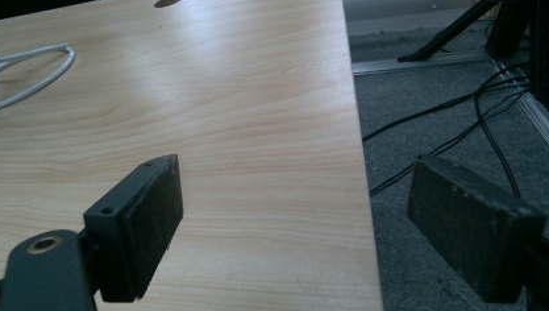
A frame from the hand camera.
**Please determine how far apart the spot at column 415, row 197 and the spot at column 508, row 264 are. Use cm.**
3.2

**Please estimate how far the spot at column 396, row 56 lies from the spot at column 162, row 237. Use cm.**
150.7

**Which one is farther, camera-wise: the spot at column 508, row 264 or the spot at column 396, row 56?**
spot at column 396, row 56

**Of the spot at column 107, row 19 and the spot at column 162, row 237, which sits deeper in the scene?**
spot at column 107, row 19

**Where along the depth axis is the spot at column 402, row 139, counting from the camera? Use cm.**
104.4

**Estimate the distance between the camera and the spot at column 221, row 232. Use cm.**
14.8

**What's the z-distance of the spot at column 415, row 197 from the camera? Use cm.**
9.3

